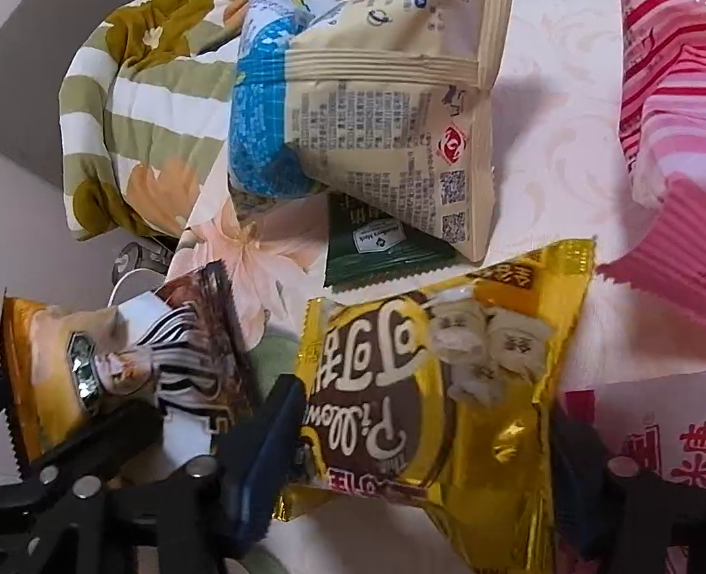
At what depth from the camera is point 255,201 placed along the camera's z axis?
0.15m

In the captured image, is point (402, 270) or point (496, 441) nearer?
point (496, 441)

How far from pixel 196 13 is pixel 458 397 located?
34.31 inches

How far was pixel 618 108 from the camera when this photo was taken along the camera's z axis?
137 mm

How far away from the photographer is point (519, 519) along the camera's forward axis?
0.08 metres

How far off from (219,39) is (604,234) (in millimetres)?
754

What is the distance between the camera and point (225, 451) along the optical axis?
85 millimetres

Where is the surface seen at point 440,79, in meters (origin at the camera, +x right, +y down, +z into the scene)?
(0.023, -0.059, 0.105)

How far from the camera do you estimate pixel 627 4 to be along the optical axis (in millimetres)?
72

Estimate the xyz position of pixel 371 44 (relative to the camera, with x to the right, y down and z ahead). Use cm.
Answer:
(0.3, -6.6, 10.0)

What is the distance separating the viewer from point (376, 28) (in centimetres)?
9.8

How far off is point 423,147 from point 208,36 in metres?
0.74

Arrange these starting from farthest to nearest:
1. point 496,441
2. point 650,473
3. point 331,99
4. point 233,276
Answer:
point 233,276 → point 331,99 → point 496,441 → point 650,473

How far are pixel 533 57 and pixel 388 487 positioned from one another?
0.622ft

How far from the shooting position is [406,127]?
110 mm

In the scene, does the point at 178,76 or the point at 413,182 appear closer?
the point at 413,182

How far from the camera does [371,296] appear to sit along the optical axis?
15.3 cm

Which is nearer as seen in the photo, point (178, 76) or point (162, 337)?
point (162, 337)

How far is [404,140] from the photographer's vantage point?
0.11 meters

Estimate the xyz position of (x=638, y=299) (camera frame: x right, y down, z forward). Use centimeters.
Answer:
(9.3, 0.5, 11.4)

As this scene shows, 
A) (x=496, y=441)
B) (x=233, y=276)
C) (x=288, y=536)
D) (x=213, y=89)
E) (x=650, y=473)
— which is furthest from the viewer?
(x=213, y=89)

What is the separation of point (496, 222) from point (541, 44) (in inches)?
4.09

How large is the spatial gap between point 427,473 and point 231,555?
45 mm
